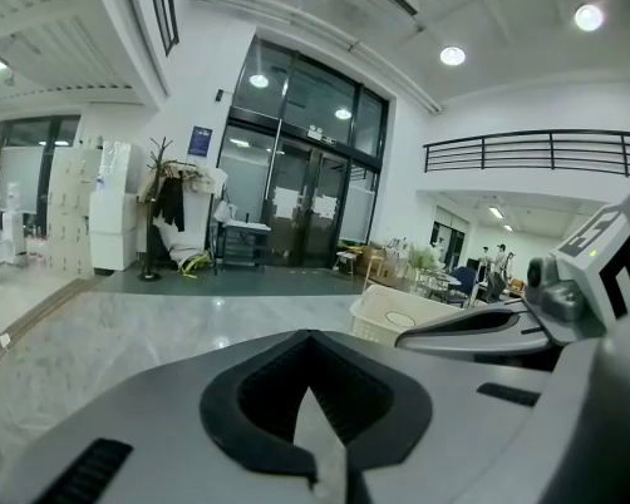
(1) Say which is nearer to the lens: pixel column 225, row 137 or pixel column 171, row 110.
Solution: pixel column 171, row 110
(2) Say which is nearer to the lens: pixel column 289, row 162 or pixel column 270, row 282.
Solution: pixel column 270, row 282
(3) Say which is nearer to the lens: pixel column 269, row 144 or pixel column 348, row 157.
Solution: pixel column 269, row 144
(4) What is the depth value of pixel column 384, row 198? Roughly is fine.
Solution: 406cm
(5) How far apart, point to point, are pixel column 348, row 157 and pixel column 225, row 137? Roughly is fine.
Solution: 250cm
(6) What's the as-the-crow-flies distance from pixel column 269, row 144 to pixel column 289, row 162? Roughly is fine.
Solution: 49cm
(7) How far would I have to move to get from pixel column 270, row 282 to pixel column 384, row 198 in a straight line? Roughly is fine.
Solution: 305cm
